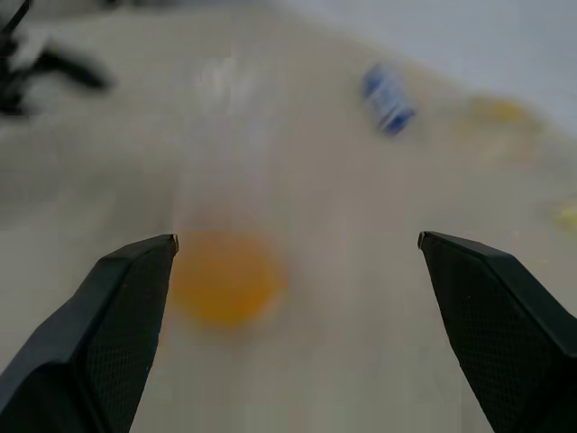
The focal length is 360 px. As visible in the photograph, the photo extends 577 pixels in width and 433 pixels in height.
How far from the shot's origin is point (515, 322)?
0.064 m

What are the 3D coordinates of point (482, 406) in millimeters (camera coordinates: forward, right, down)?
(71, 40, 39)

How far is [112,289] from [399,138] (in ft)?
1.640

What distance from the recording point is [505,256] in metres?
0.075

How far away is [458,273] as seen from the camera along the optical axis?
8.2cm

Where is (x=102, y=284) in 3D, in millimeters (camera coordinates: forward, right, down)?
(67, -34, 13)

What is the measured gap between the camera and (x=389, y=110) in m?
0.480

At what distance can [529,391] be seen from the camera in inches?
2.37

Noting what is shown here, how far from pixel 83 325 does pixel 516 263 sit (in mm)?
83

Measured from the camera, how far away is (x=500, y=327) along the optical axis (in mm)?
67

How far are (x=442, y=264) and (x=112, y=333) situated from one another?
7.7 centimetres

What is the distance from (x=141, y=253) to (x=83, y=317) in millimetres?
21

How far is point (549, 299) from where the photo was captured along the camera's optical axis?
6.4 centimetres

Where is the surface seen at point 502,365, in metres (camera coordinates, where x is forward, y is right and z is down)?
(0.066, 0.041, 0.028)

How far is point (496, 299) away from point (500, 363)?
12 millimetres

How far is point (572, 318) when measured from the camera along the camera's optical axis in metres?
0.060

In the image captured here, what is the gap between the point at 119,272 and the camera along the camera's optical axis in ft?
0.229

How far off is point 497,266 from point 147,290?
0.074 meters
